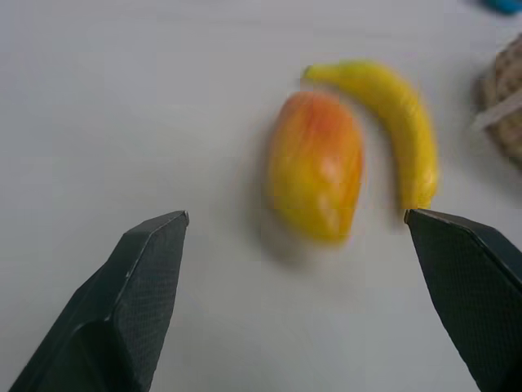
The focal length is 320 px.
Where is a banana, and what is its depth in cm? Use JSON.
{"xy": [392, 123], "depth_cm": 24.2}
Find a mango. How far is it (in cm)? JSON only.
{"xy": [313, 175], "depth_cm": 16.5}
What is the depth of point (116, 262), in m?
0.065
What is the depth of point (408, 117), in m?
0.234
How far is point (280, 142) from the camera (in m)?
0.186
